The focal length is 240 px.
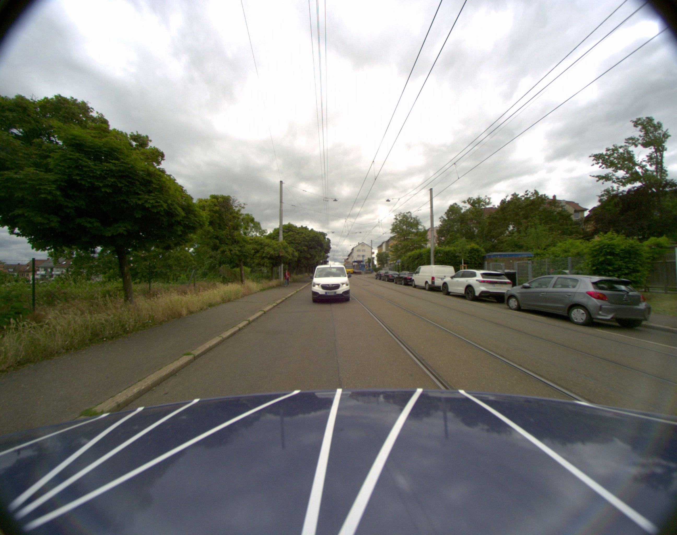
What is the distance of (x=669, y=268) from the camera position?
11.6 m

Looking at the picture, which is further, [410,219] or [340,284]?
[410,219]

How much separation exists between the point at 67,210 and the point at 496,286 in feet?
47.5

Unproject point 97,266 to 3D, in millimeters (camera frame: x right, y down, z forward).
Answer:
(-15469, -231, 15176)

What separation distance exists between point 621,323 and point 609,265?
5.75 m

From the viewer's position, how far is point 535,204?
34.1 meters

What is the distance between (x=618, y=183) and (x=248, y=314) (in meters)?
77.5

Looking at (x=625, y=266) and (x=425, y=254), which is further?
(x=425, y=254)

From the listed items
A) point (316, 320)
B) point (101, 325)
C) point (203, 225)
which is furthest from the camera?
point (316, 320)

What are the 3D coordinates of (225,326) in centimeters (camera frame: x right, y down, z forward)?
(-335, 166, 695)

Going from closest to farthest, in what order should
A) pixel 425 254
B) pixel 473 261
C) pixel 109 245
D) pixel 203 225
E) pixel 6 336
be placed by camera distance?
pixel 6 336 < pixel 109 245 < pixel 203 225 < pixel 473 261 < pixel 425 254

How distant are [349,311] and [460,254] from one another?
66.7 feet

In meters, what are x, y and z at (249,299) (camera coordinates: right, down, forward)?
(-4.85, 1.57, 12.78)

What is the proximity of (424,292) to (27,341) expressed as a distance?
18085mm

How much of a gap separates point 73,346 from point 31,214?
2.41 metres

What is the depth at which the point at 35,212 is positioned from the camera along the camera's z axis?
4.08 meters

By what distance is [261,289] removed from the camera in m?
16.5

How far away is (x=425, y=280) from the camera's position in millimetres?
18205

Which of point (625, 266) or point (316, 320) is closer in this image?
point (316, 320)

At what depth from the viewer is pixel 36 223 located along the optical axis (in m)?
4.14

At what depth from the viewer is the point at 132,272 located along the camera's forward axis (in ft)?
57.6

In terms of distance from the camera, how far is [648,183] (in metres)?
39.3

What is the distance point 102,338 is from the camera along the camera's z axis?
4939 millimetres
